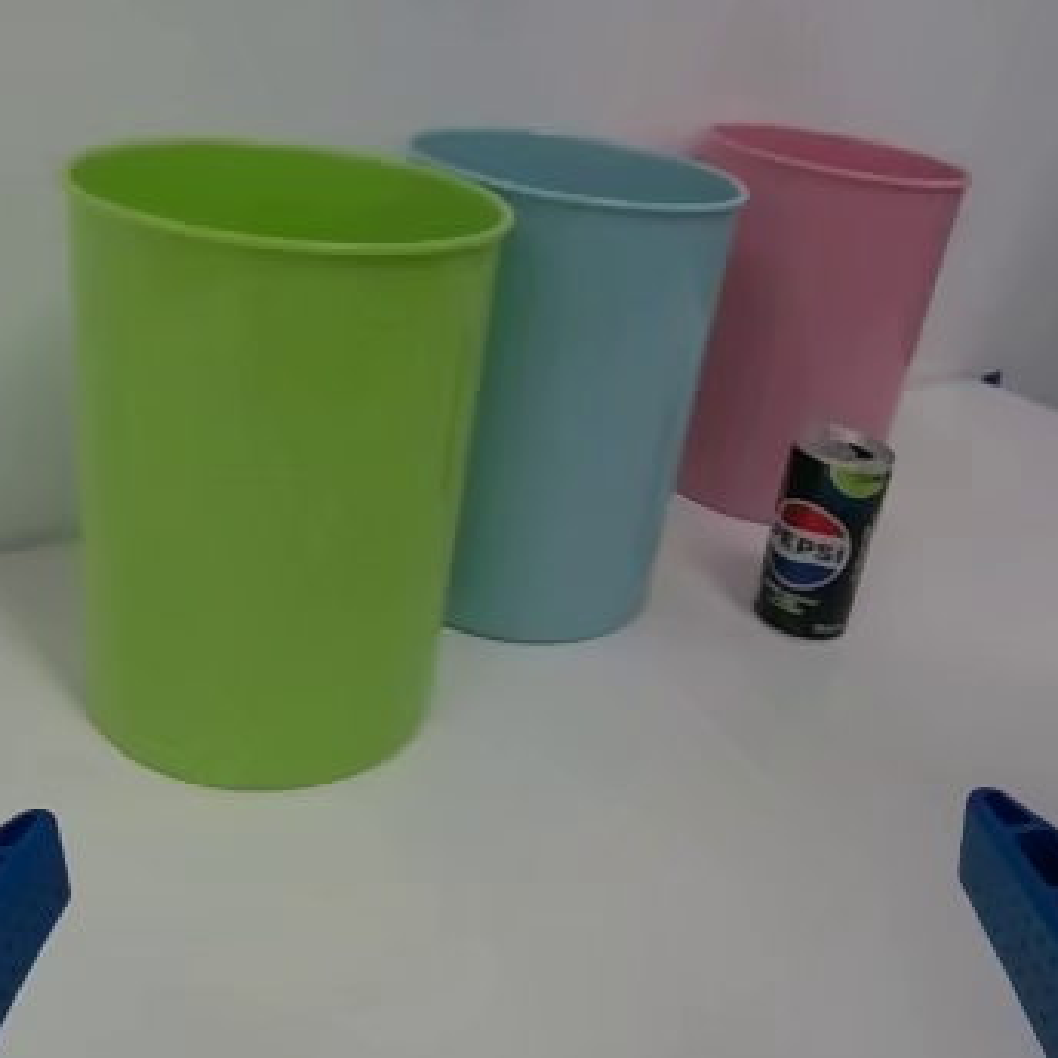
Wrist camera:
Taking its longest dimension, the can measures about 109 mm.
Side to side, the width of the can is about 48 mm.
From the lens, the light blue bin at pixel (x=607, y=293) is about 496 mm away.
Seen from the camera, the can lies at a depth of 577 mm.
